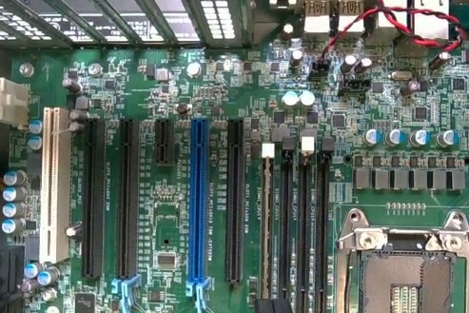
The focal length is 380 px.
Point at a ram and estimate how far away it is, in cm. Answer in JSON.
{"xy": [267, 223], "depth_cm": 20.9}
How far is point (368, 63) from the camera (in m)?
0.202
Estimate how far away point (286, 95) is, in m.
0.208
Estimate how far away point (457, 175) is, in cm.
20.3
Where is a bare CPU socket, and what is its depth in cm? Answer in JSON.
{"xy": [406, 289], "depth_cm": 20.9}
